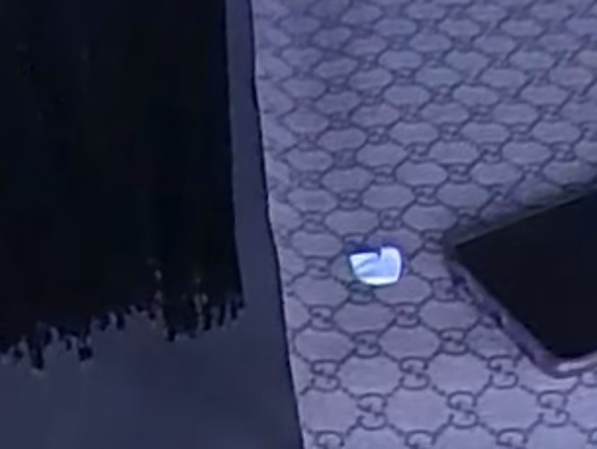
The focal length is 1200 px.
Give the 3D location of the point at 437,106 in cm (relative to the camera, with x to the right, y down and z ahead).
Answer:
(6.1, -5.1, 52.2)

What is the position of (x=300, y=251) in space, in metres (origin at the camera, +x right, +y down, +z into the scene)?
(0.001, 0.011, 0.457)

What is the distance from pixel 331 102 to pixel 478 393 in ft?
0.56

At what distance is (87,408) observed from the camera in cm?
130.4

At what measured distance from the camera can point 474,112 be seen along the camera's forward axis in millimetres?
519

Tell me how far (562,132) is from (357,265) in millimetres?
120

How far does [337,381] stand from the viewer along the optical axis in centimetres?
41.2

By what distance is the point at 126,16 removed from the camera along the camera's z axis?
86.9 cm

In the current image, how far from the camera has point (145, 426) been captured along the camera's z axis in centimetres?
128.9

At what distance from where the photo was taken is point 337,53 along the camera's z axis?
559mm

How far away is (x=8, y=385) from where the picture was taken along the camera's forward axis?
1.34m

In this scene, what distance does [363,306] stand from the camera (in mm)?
435

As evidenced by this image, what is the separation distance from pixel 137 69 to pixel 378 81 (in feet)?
1.32

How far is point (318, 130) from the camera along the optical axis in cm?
52.0

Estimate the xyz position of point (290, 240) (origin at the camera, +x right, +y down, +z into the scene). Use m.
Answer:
(-0.003, 0.006, 0.461)
